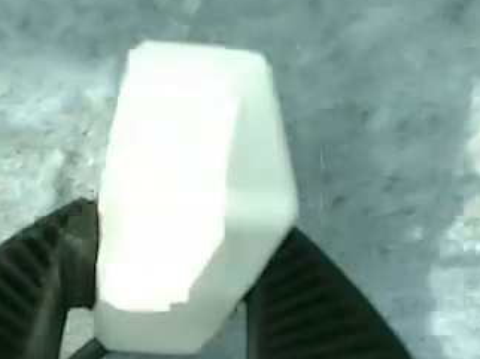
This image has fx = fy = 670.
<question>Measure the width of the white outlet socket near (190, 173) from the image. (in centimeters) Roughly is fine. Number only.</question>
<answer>3</answer>
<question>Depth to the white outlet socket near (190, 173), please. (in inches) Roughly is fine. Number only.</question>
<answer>4</answer>
